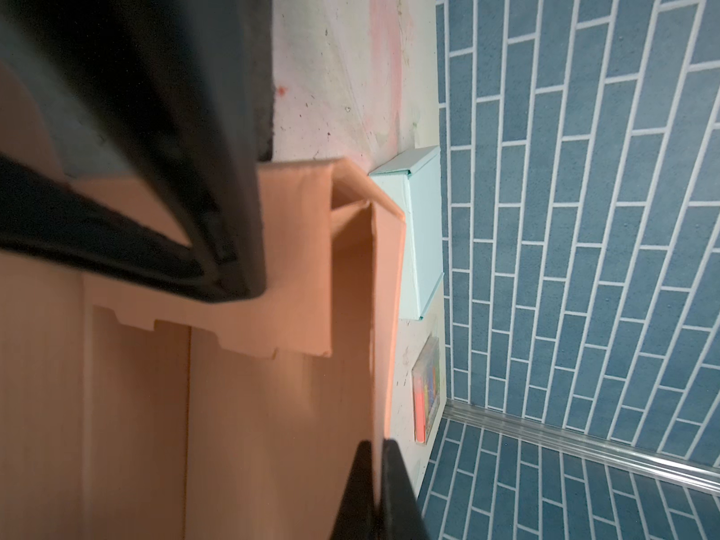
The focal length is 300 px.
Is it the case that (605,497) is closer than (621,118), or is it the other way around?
(621,118)

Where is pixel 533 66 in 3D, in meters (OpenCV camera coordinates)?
(0.248, -0.270, 0.435)

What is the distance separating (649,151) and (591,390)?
43.1 centimetres

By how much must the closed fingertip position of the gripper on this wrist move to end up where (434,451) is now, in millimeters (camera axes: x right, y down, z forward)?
(175, 348, 608)

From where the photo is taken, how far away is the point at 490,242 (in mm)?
564

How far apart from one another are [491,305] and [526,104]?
0.342 meters

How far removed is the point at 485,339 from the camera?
65.7 cm

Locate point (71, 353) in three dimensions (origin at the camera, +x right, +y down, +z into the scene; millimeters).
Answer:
(-94, 26, 104)

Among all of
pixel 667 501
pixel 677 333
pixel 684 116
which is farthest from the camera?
pixel 667 501

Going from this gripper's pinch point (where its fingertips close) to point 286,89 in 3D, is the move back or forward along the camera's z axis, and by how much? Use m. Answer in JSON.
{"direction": "forward", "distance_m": 0.101}

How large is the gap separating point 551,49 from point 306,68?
39.8cm

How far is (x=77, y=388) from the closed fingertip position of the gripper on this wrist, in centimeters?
10.0

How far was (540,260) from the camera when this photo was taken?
1.752ft

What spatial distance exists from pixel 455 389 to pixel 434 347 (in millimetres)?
323

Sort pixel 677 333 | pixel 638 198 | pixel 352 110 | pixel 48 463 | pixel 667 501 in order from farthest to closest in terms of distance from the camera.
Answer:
pixel 667 501
pixel 677 333
pixel 638 198
pixel 352 110
pixel 48 463

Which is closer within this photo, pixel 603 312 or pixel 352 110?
pixel 352 110

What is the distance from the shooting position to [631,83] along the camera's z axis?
393 mm

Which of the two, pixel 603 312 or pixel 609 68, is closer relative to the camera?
pixel 609 68

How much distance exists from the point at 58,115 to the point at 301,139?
0.124 m

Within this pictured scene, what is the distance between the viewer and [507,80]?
456 mm

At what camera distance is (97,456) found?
0.361 ft

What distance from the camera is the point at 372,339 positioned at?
2.83 inches

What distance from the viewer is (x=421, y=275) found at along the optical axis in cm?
33.2

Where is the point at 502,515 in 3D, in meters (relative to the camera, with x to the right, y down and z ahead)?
(0.279, 0.448, 0.562)

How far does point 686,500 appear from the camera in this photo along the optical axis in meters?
0.532

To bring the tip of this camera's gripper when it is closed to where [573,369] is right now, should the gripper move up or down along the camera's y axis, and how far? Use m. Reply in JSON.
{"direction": "down", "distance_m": 0.134}

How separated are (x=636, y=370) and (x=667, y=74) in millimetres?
454
